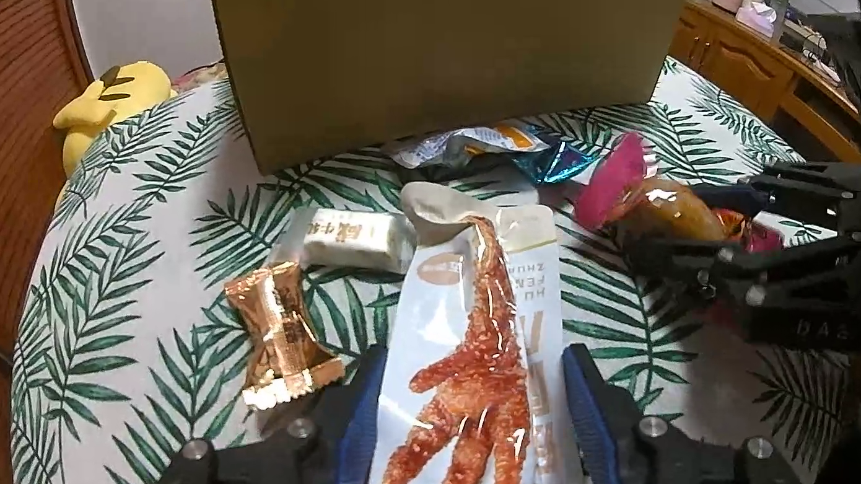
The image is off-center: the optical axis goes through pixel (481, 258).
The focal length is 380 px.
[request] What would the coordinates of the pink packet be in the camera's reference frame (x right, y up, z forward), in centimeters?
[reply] [6.0, 3.1, 16.0]
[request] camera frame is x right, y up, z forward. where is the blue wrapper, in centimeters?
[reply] [4.1, 4.9, 19.6]
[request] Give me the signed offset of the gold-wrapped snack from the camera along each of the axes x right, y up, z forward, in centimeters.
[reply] [-6.9, -2.7, 11.7]
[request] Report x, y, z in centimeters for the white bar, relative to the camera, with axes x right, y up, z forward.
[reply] [-5.3, 0.9, 15.2]
